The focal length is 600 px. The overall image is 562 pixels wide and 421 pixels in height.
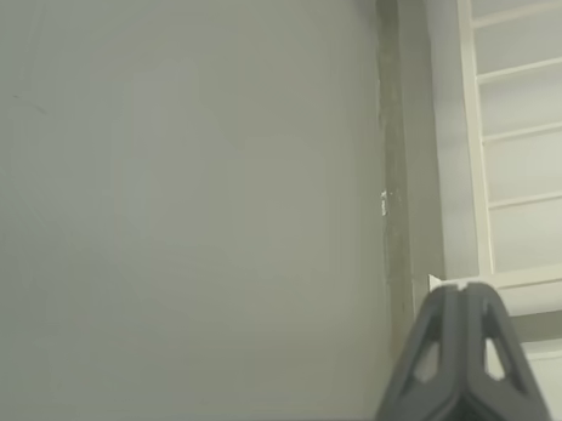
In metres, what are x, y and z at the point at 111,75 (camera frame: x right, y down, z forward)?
(-0.190, -0.159, 0.805)

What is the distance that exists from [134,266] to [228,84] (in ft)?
1.211

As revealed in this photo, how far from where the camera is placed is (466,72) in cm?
151.7

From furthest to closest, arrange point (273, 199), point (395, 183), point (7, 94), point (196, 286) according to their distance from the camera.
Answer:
point (395, 183)
point (273, 199)
point (196, 286)
point (7, 94)

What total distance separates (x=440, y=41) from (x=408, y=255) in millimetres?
663

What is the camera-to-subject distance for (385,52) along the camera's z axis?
5.165ft

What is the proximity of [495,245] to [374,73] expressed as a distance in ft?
1.881

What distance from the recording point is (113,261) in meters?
0.752

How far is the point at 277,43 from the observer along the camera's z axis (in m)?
1.170

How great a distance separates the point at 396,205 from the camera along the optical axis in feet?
4.612

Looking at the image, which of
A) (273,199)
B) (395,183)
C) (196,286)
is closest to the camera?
(196,286)

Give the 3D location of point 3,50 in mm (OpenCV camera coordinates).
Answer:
(-258, -155, 687)

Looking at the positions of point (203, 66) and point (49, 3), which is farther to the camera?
point (203, 66)

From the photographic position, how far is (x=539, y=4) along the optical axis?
57.33 inches

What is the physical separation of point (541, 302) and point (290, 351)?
62.5 cm

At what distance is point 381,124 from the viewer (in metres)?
1.521

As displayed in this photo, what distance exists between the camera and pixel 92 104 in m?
0.774

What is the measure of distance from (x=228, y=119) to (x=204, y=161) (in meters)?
0.106

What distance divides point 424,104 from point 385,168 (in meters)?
0.218

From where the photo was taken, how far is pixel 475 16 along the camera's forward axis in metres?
1.553

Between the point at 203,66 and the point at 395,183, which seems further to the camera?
the point at 395,183

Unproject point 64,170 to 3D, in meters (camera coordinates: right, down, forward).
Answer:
(-0.215, -0.040, 0.722)
